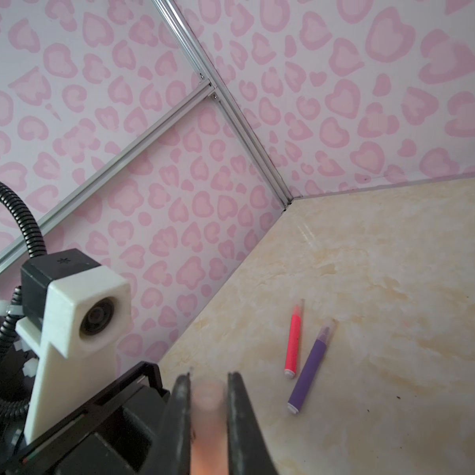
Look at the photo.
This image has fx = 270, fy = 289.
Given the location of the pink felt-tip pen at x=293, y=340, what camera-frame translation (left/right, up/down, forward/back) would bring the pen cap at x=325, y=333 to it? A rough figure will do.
Left by 4 cm, then down by 2 cm, then forward by 2 cm.
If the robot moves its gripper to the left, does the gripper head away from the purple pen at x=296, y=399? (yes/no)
Yes.
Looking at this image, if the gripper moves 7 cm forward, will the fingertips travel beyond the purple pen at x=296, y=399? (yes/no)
No.
